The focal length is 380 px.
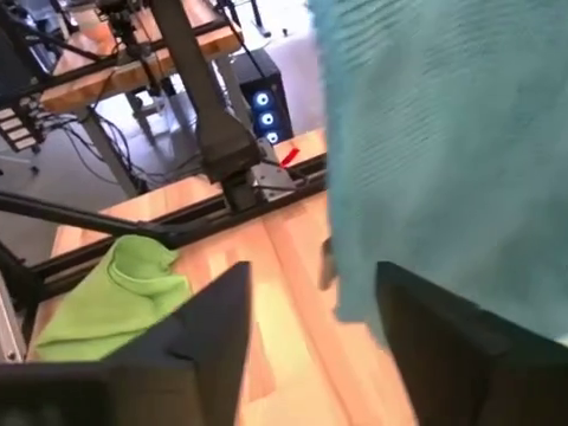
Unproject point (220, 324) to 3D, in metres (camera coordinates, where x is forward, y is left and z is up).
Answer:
(0.070, 0.011, -0.020)

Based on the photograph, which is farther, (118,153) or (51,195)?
(51,195)

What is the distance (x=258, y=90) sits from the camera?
2.023 meters

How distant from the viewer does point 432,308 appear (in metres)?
0.078

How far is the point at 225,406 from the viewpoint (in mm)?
79

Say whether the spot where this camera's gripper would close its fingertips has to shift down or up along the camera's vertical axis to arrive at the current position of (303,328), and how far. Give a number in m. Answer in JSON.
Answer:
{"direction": "down", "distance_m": 0.121}

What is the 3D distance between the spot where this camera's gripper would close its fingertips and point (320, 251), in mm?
444

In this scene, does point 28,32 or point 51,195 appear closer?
point 28,32

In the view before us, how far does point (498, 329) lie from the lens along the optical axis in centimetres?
6.8

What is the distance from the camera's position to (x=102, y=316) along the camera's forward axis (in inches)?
20.48

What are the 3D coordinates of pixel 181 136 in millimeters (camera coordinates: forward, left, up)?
(2521, 667, 498)

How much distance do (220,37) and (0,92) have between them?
0.869m

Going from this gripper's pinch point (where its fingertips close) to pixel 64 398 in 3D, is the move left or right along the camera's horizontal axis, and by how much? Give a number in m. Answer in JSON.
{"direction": "left", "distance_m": 0.031}

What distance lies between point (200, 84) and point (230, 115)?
55 mm

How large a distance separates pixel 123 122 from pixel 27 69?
128.5cm

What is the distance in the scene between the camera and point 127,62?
1408mm

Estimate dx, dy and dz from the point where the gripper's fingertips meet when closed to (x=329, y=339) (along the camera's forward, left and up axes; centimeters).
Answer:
(33.9, -4.1, -12.8)

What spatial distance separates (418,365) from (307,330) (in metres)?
0.394

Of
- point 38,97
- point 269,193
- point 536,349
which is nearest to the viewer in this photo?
point 536,349

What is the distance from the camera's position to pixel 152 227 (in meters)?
0.597

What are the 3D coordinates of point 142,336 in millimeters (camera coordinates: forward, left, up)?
(63, 23, -20)

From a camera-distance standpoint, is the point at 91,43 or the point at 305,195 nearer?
the point at 305,195

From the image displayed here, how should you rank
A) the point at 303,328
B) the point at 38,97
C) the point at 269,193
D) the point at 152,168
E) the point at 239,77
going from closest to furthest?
the point at 303,328
the point at 269,193
the point at 38,97
the point at 239,77
the point at 152,168

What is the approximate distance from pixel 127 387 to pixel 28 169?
334.2cm

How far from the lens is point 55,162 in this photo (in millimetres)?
2789

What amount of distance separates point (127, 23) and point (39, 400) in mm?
1687

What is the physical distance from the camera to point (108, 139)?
153.1 centimetres
